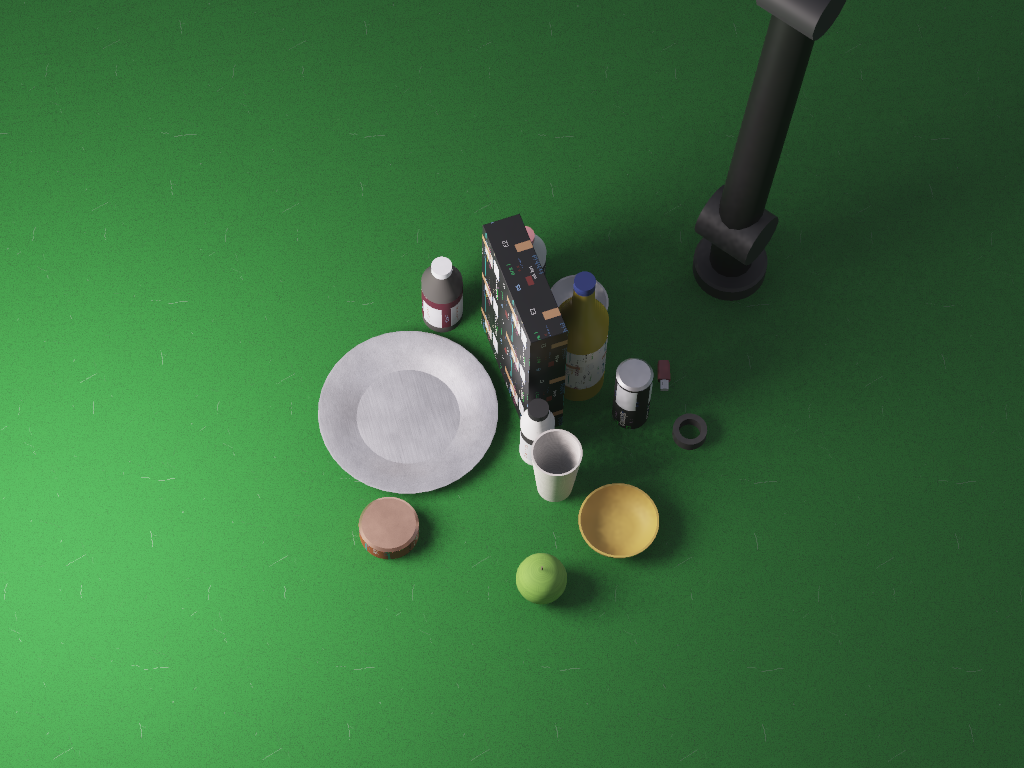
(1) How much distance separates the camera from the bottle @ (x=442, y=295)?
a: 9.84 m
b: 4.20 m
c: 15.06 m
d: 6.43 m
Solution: b
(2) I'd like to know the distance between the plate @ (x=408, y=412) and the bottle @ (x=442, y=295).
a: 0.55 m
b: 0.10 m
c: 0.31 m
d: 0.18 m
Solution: d
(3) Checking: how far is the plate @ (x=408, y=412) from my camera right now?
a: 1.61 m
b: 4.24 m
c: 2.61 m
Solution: b
